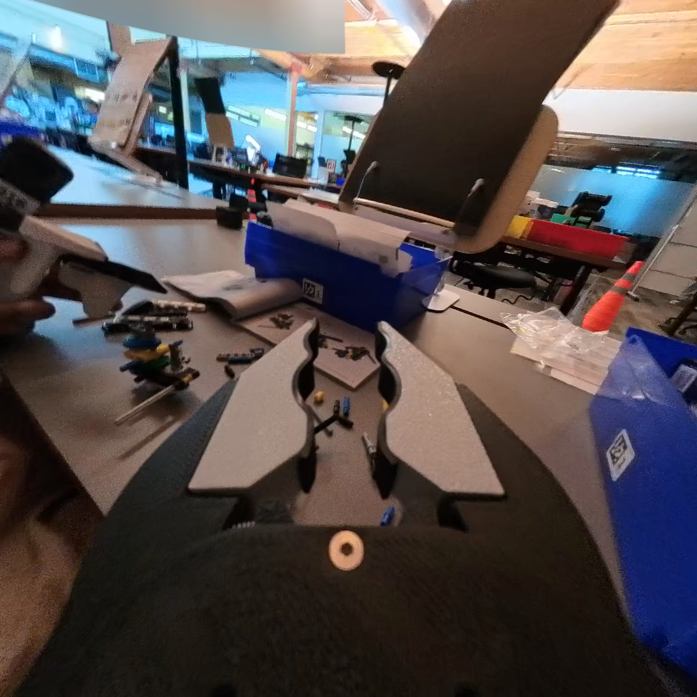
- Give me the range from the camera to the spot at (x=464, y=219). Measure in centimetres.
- 47 centimetres
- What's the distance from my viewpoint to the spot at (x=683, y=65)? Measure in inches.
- 150 inches
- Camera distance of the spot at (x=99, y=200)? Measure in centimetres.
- 73 centimetres
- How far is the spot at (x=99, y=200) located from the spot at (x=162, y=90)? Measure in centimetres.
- 613 centimetres
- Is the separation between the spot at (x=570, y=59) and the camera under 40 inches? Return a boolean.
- true
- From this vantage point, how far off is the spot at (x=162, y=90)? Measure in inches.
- 190 inches
